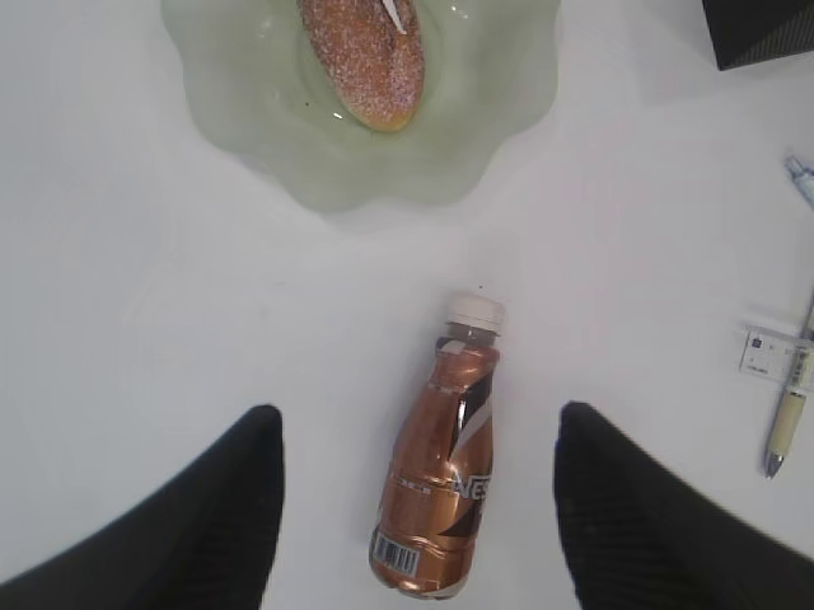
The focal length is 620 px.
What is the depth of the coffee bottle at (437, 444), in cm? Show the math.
True size ≈ 5.4 cm
Opposite edges: (398, 436), (493, 457)
Size in pixels = √((493 − 398)² + (457 − 436)²) = 97 px
Distance from the camera = focal length × true size ÷ size in pixels = 620 × 5.4 ÷ 97 = 34.5 cm
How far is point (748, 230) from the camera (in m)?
0.397
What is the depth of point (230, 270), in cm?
39.1
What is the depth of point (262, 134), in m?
0.364
